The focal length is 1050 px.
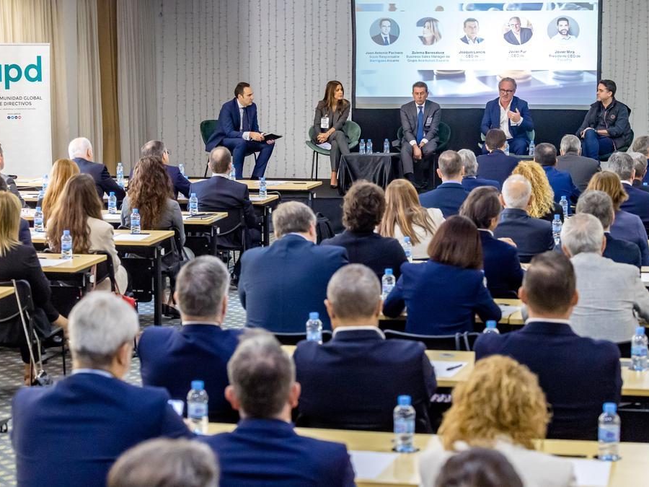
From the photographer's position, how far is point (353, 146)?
1369cm

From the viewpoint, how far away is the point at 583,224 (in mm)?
5006

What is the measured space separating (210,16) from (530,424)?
14.8 m

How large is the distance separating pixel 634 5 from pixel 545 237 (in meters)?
10.0

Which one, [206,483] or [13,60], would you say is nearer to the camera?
[206,483]

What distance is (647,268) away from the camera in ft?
21.7

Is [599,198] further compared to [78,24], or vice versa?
[78,24]

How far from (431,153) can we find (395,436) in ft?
32.0

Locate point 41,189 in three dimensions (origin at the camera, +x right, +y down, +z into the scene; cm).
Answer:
(-291, -56, 1076)

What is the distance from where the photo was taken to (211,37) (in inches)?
656

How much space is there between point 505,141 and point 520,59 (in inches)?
171

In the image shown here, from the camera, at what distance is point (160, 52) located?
1683cm

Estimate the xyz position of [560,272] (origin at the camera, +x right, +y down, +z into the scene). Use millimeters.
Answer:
(836, 102, 3703)

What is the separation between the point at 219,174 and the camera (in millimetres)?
9731

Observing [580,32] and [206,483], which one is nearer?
[206,483]

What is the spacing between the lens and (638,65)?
611 inches

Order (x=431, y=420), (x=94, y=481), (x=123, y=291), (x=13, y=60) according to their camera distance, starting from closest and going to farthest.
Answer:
(x=94, y=481) < (x=431, y=420) < (x=123, y=291) < (x=13, y=60)

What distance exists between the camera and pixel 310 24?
640 inches

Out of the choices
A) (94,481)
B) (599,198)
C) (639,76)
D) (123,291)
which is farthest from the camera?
(639,76)

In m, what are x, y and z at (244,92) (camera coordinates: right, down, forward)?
(-1.00, -1.89, 13.16)

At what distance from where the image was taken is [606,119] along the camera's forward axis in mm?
13077

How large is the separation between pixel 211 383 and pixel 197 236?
549 centimetres

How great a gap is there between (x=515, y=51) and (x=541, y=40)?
380 mm
